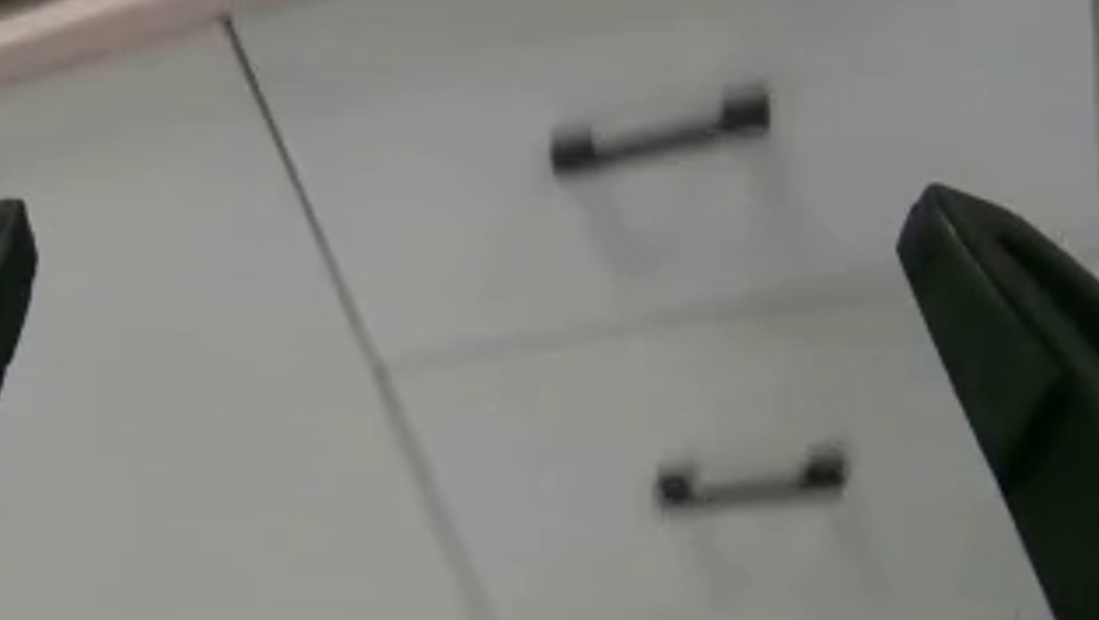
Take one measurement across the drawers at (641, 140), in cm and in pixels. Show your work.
Actual size ≈ 36.1 cm
Opposite edges: (331, 233), (1086, 9)
Size in pixels = √((1086 − 331)² + (233 − 9)²) = 788 px
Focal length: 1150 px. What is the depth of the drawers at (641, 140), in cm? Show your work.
Distance from the camera = focal length × actual size ÷ size in pixels = 1150 × 36.1 ÷ 788 = 52.7 cm
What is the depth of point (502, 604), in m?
0.74
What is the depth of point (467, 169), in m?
0.58
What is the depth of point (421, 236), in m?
0.60
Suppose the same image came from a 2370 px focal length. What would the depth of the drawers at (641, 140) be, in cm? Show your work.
Distance from the camera = focal length × actual size ÷ size in pixels = 2370 × 36.1 ÷ 788 = 108.6 cm
